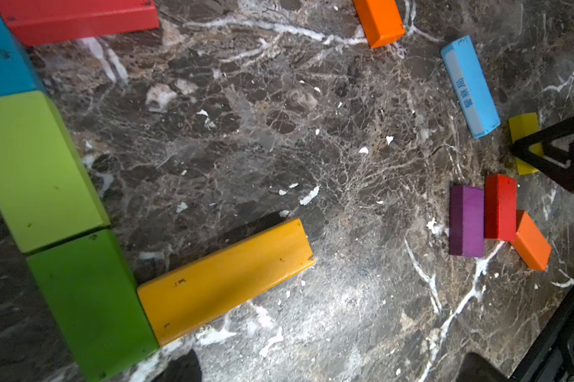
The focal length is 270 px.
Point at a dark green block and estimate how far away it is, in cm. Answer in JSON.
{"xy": [91, 300], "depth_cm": 11.9}
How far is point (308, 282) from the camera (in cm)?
18.1
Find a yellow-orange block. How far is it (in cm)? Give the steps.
Pixel: (226, 278)
Edges: (216, 252), (240, 304)
Apparent span = √((240 − 216)² + (304 − 252)²) = 57 px
Actual span ≈ 3.0 cm
Distance = focal length × actual span / apparent span = 270 × 3.0 / 57 = 14.2 cm
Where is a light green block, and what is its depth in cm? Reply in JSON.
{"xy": [29, 170], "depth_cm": 11.3}
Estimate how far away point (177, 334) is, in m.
0.132
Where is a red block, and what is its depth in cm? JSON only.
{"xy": [74, 9], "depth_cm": 12.3}
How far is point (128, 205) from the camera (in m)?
0.139
